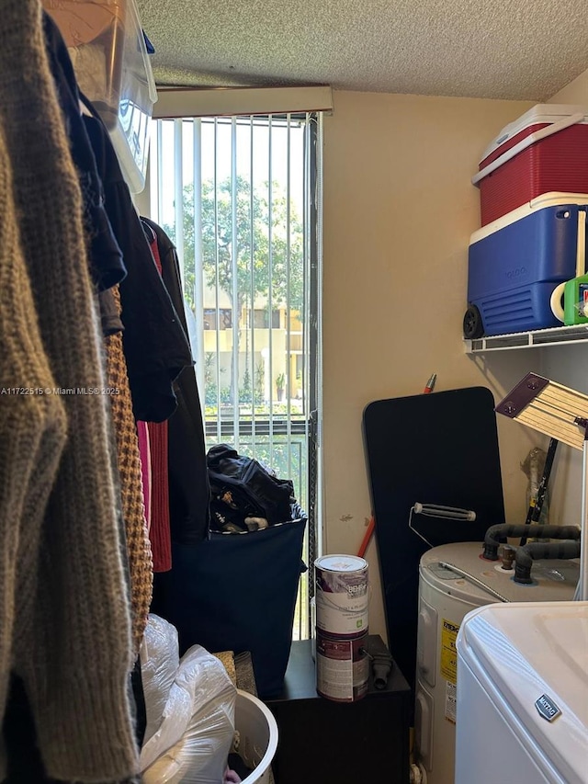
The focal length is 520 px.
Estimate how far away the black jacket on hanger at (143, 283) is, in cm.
66.5
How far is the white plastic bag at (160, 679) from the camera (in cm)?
115.9
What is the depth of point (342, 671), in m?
1.472
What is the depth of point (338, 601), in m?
1.470
